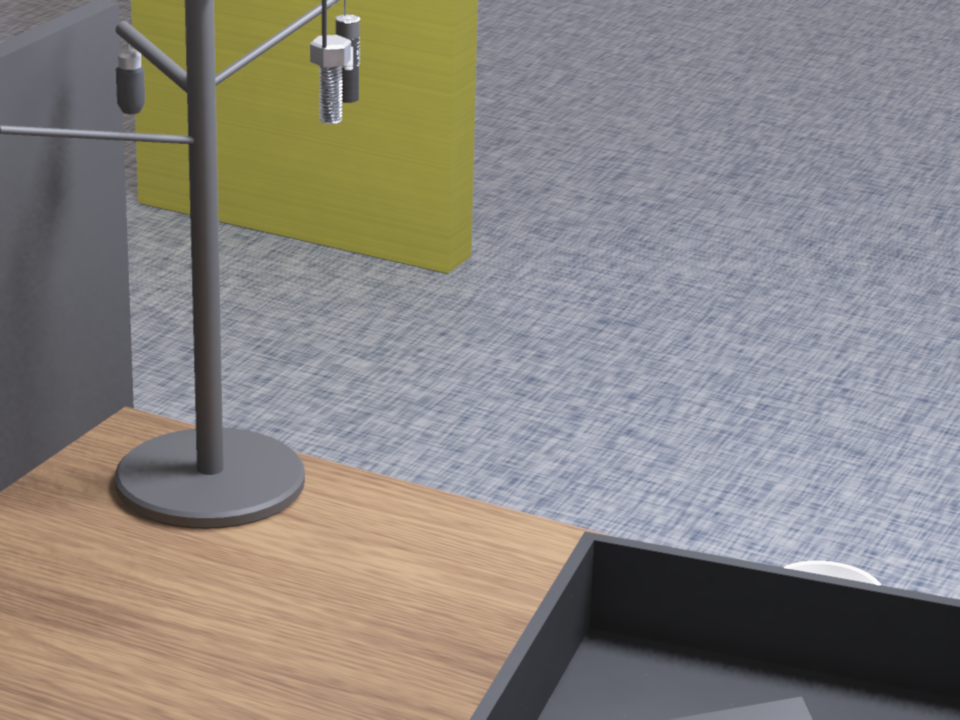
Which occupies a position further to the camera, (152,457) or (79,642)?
(152,457)

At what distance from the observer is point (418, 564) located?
6.300ft

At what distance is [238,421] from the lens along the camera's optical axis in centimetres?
359.0

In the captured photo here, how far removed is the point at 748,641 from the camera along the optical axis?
1.80 metres

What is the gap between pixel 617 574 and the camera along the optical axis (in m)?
1.81

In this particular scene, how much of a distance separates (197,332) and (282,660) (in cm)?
29.3

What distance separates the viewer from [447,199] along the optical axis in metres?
4.01

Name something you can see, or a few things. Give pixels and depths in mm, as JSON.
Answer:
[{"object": "battery", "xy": [351, 69], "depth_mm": 1964}, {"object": "plug", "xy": [130, 82], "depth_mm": 1935}]

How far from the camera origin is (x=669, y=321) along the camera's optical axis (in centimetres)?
392.8

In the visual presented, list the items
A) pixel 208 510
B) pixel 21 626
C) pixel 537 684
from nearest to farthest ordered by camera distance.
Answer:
pixel 537 684 → pixel 21 626 → pixel 208 510

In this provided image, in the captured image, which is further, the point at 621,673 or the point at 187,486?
the point at 187,486

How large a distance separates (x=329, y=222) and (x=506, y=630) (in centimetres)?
234.5

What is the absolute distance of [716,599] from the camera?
179.6 cm

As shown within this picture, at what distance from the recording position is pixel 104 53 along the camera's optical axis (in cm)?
200.3

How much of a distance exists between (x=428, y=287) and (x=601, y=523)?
2.563ft

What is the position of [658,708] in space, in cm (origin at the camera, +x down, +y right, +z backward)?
(23.6, 12.1, -174.7)

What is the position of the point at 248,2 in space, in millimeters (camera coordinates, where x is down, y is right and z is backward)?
(-560, -363, -4044)

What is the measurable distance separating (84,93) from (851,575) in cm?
68.9
